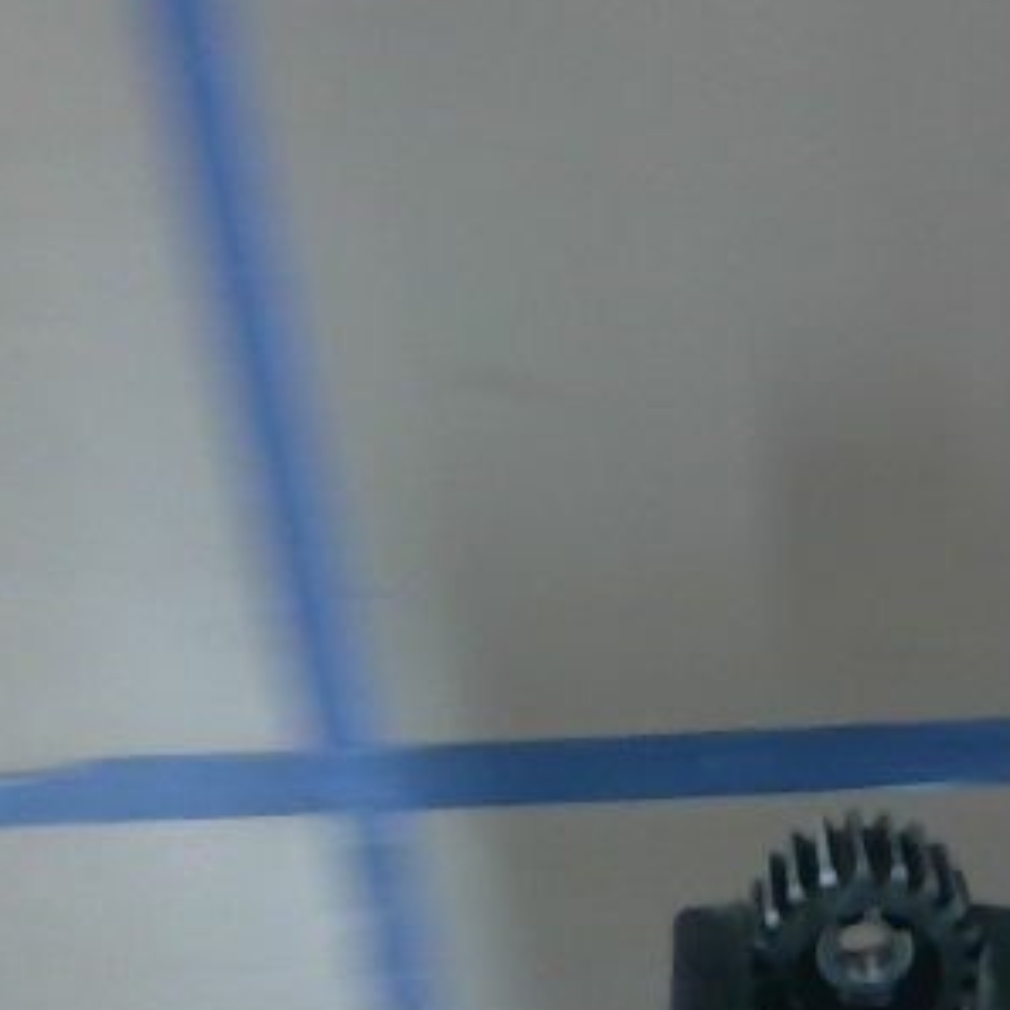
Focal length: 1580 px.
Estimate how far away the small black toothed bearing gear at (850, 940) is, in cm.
14.7
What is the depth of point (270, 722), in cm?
23.3
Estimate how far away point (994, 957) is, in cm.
14.0
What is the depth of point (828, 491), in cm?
21.9
